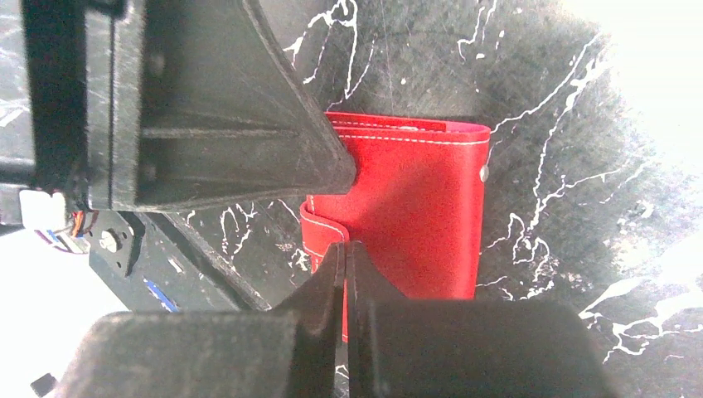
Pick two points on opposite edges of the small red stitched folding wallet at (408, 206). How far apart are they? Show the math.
Actual size ~ 7.5 cm
Opposite edges: (308, 197), (481, 214)
Size in the image = sqrt((481 - 308)**2 + (214 - 197)**2) = 174 px
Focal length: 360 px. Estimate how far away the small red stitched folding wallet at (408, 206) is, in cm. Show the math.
Depth = focal length * actual size / size in the image = 360 * 7.5 / 174 = 15.5 cm
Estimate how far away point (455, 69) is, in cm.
13.0
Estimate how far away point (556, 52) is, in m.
0.113
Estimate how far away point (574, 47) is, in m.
0.111
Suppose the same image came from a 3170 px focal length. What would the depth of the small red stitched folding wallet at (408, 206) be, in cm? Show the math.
Depth = focal length * actual size / size in the image = 3170 * 7.5 / 174 = 136.6 cm
